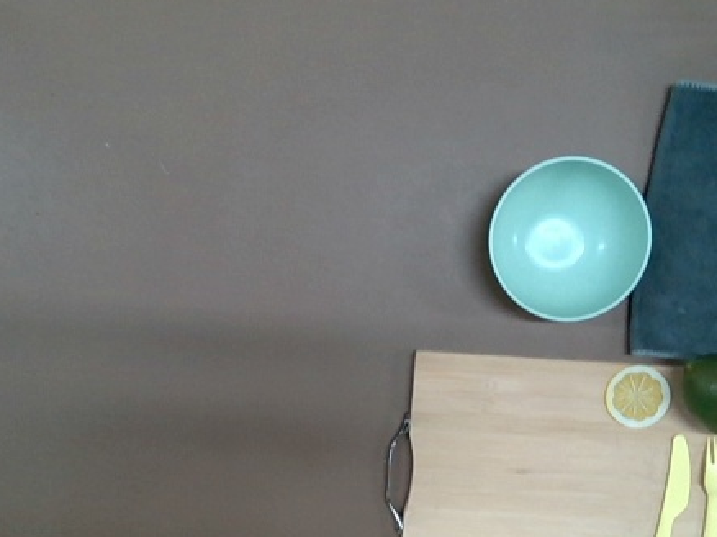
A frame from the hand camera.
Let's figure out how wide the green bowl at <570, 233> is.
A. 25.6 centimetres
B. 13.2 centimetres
B. 13.2 centimetres
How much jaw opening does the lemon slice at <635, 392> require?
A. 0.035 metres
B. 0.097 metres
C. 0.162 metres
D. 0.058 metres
D. 0.058 metres
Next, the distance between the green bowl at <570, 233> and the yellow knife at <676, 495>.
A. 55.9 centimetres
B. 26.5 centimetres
B. 26.5 centimetres
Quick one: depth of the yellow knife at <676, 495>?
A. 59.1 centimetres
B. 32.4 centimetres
A. 59.1 centimetres
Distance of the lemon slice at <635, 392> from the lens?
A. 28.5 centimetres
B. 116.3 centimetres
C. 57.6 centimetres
C. 57.6 centimetres
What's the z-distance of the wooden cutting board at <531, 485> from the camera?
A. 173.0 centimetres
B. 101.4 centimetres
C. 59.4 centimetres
C. 59.4 centimetres
